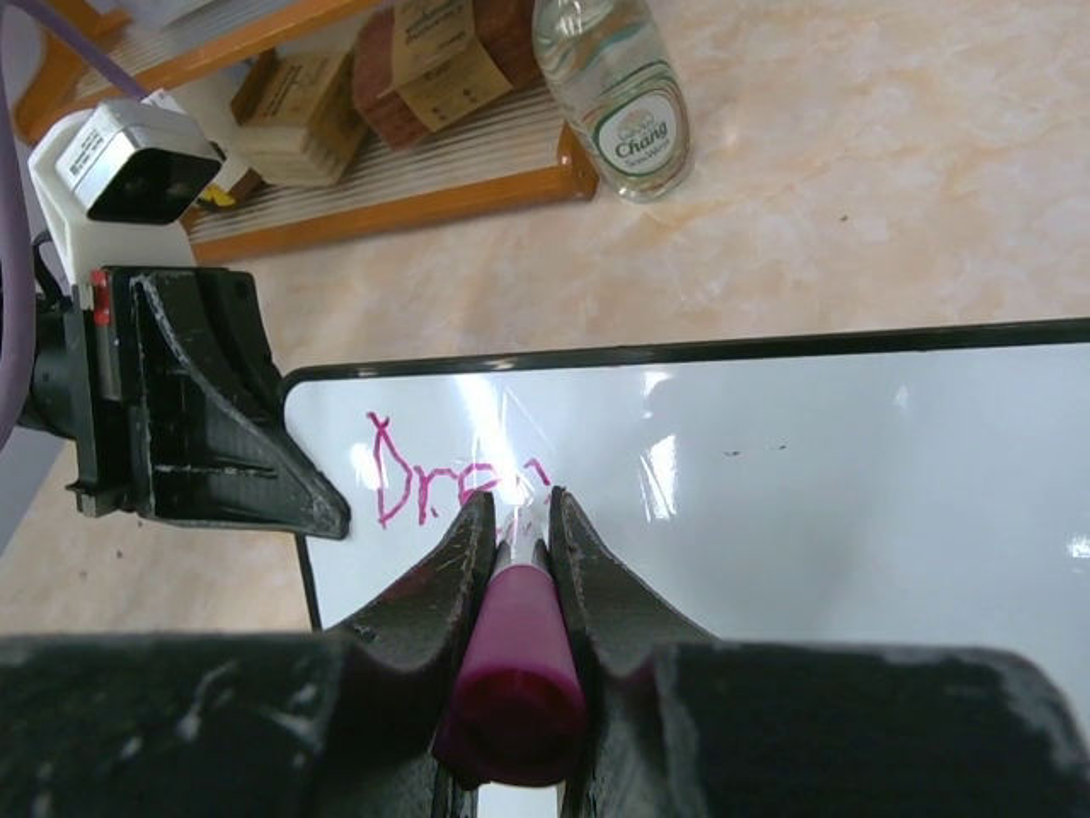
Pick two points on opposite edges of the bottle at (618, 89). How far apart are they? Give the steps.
True size ~ 6.3 cm
Edges: (564, 113), (672, 67)
Size in pixels = sqrt((672 - 564)**2 + (113 - 67)**2) = 117 px
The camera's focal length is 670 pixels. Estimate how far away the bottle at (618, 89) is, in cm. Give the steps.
Distance from the camera = focal length * true size / size in pixels = 670 * 6.3 / 117 = 36.1 cm
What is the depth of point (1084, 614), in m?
0.16
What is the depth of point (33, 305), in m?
0.18
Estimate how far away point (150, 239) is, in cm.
27.0
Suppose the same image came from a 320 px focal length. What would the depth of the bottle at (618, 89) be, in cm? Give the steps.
Distance from the camera = focal length * true size / size in pixels = 320 * 6.3 / 117 = 17.2 cm
